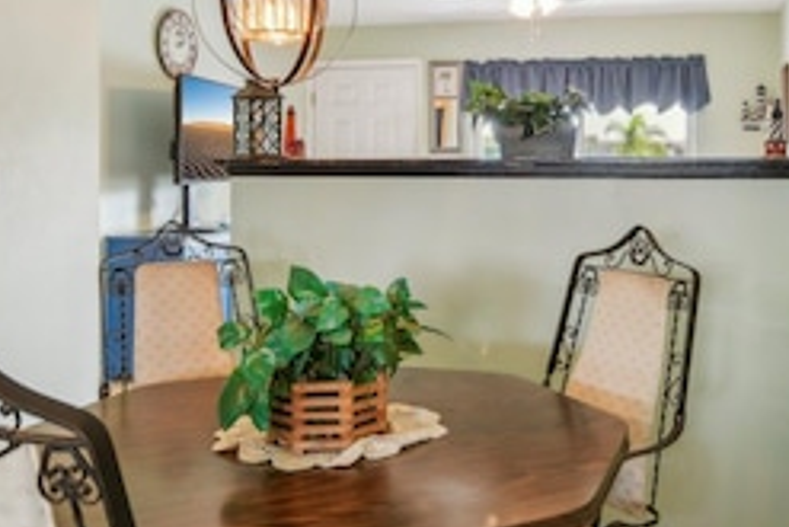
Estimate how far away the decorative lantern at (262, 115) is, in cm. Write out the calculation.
Opposite edges: (256, 81), (255, 159)
Actual size ≈ 26.3 cm
Size in the image = √((256 - 255)² + (159 - 81)²) = 78 px
Focal length ≈ 940 px
Depth = focal length · actual size / size in the image = 940 · 26.3 / 78 = 316.9 cm
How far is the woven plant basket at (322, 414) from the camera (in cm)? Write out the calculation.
Opposite edges: (270, 420), (388, 411)
Actual size ≈ 19.8 cm
Size in the image = √((388 - 270)² + (420 - 411)²) = 118 px
Depth = focal length · actual size / size in the image = 940 · 19.8 / 118 = 157.7 cm
